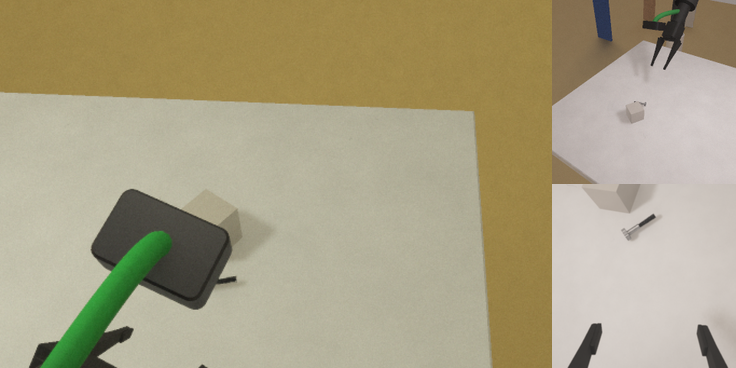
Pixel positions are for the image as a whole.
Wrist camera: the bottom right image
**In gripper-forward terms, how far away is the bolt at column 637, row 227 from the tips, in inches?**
Roughly 5.1 in ahead of the tips.

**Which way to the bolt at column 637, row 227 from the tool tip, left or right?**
I'd say left.

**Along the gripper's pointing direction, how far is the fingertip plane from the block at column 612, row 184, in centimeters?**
13.2 cm in the pointing direction.

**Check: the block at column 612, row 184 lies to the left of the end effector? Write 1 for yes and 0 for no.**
1

